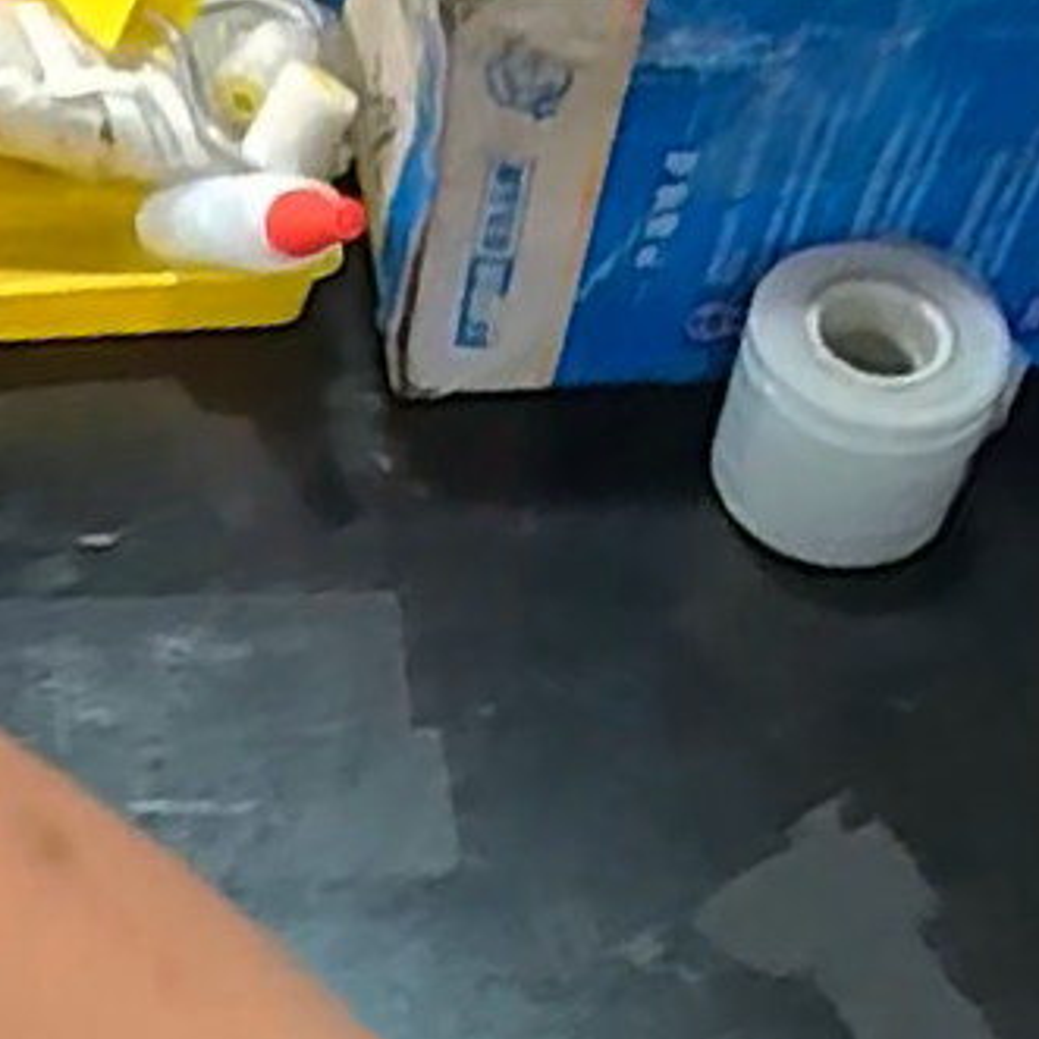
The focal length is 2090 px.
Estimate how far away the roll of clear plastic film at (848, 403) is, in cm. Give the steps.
Edges: (866, 241), (866, 569)
True size: about 8.9 cm
Size in the image = 569 - 241 = 328 px
Depth = focal length * true size / size in the image = 2090 * 8.9 / 328 = 56.7 cm
